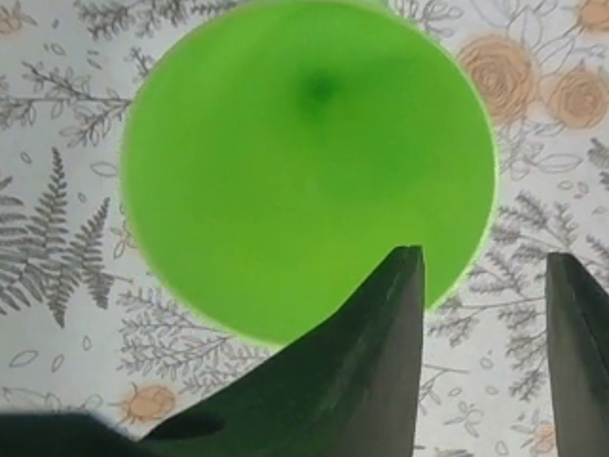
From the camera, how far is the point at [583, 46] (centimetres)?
33.5 cm
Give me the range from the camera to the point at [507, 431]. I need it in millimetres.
403 mm
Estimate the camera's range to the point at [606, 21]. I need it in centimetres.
33.1 cm
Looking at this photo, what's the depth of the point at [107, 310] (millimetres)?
381 mm
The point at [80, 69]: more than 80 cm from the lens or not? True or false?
false
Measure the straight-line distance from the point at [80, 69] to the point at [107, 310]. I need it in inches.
4.1 in
